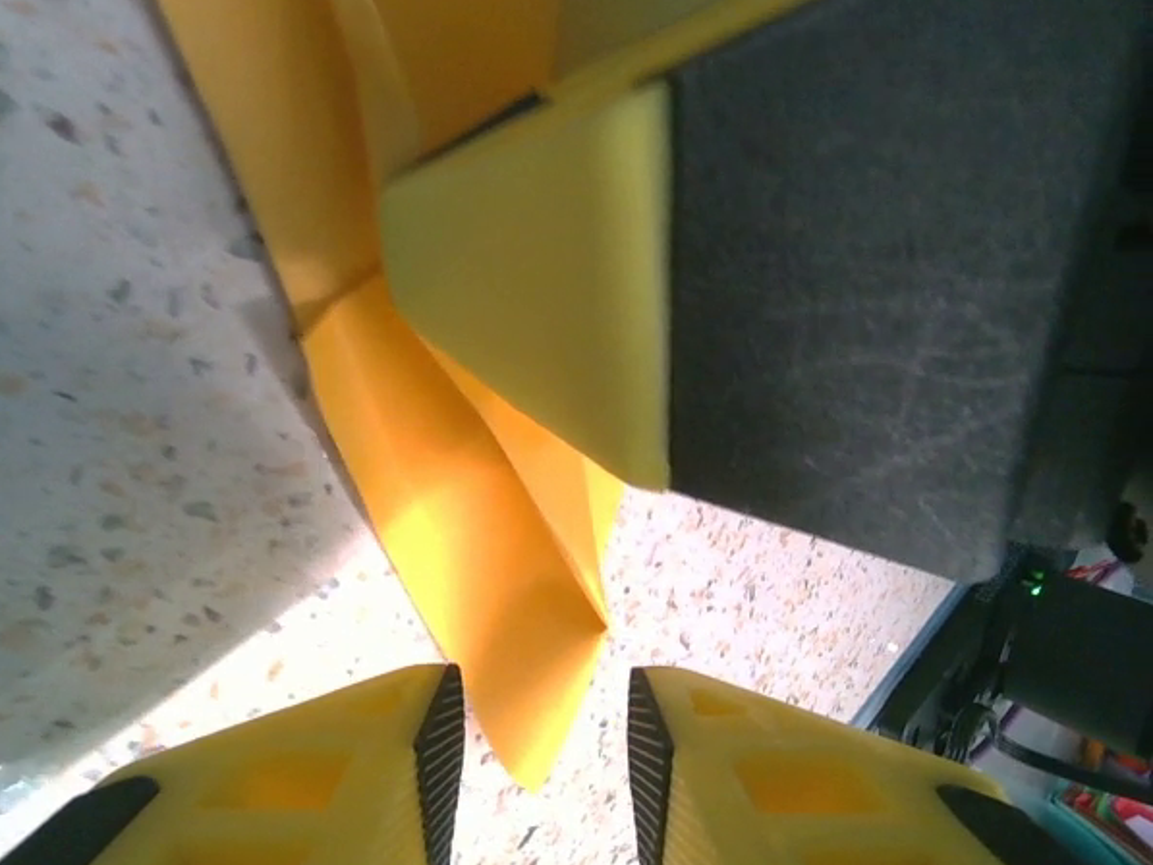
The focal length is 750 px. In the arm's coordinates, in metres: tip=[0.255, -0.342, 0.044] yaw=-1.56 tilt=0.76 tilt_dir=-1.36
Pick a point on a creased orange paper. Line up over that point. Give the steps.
Creased orange paper: pixel (335, 70)
Spot straight below the gripper: (404, 598)
Error right in the image ≈ -0.004 m
Error up in the image ≈ 0.073 m
Image right, in the arm's axes = (cos(yaw), sin(yaw)) = (cos(-1.56), sin(-1.56)) = (0.011, -1.000)
Image up, in the arm's axes = (-sin(yaw), cos(yaw)) = (1.000, 0.011)
Move = error right * image right + error up * image up = -0.004 * (0.011, -1.000) + 0.073 * (1.000, 0.011) = (0.073, 0.005) m
Target = tip + move = (0.255, -0.342) + (0.073, 0.005) = (0.328, -0.337) m
Distance to move = sqrt(0.073^2 + 0.005^2) = 0.073 m
Lined up already (within 0.02 m)? 0.073 >= 0.02, so no
